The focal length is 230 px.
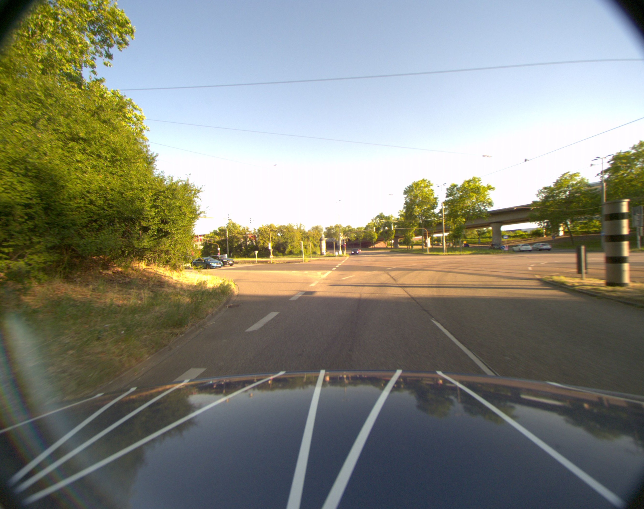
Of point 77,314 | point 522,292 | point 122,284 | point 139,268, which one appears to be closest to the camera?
point 77,314

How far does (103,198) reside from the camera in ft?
20.0

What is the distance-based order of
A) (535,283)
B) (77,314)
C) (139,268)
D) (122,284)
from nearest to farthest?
1. (77,314)
2. (122,284)
3. (535,283)
4. (139,268)

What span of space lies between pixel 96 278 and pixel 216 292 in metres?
3.73

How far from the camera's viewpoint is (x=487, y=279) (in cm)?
987

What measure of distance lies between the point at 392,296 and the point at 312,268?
577 inches

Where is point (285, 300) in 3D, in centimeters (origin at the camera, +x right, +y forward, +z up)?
(-137, 823, -159)

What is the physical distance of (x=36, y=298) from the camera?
514 cm

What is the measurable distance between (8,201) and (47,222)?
2.37 ft

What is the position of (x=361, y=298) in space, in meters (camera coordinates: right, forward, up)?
(1.28, 7.52, -1.39)

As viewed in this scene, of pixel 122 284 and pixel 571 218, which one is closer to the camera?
pixel 122 284

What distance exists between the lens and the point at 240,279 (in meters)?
15.9

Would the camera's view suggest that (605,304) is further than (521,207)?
No

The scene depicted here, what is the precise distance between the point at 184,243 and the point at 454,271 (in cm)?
1532

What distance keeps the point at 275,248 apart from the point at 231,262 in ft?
154

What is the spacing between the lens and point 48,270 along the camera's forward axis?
5.52 meters

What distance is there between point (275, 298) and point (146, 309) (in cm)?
405

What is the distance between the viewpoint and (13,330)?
12.2 feet

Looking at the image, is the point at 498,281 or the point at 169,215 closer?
the point at 169,215

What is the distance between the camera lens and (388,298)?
7.43 m

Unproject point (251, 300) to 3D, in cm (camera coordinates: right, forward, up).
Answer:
(-278, 875, -167)

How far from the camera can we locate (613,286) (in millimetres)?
6310

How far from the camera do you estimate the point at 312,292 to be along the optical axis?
9.40m
